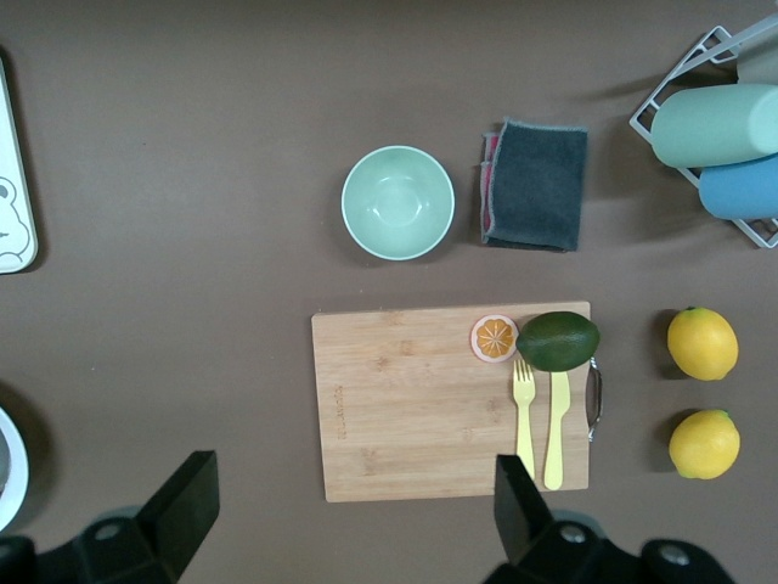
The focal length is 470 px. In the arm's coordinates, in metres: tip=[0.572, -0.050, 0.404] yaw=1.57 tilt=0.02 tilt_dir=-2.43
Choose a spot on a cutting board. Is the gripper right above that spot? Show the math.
Cutting board: at (413, 409)
Going straight down, the gripper lands at: (384, 310)
Gap right in the picture ≈ 0.035 m
Gap up in the picture ≈ -0.122 m
Picture right, in the arm's axes = (cos(yaw), sin(yaw)) = (cos(1.57), sin(1.57)) = (0.001, 1.000)
Picture up, in the arm's axes = (-sin(yaw), cos(yaw)) = (-1.000, 0.001)
Move = gap right × picture right + gap up × picture up = 0.035 × (0.001, 1.000) + (-0.122) × (-1.000, 0.001) = (0.122, 0.035) m
Goal = tip + move = (0.572, -0.050) + (0.122, 0.035) = (0.694, -0.015) m
Distance to move = √(0.122² + 0.035²) = 0.127 m
Lined up (within 0.02 m)? 0.127 ≥ 0.02, so no
